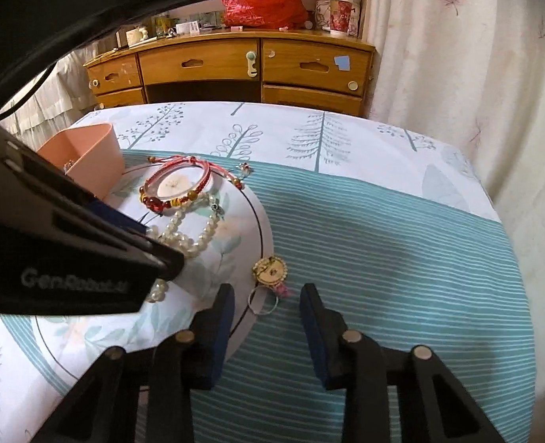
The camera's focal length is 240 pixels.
1. So which is further, the surface at column 467, row 256 or the surface at column 371, row 150?
The surface at column 371, row 150
2. What's the distance from my viewpoint to the pearls at column 187, row 232, in millimeters?
158 millimetres
3. From the viewpoint of this shot, is the surface at column 284, row 194 under 90 millimetres away? Yes or no?
No
4. Which has the larger distance to the camera, the surface at column 202, row 175 or the surface at column 199, row 72?
The surface at column 199, row 72
5. Camera-to-surface at column 181, row 206 range, in millimeters?
170 millimetres
6. what is distance of the surface at column 111, row 136 to the camera
[millimeters]
177 millimetres
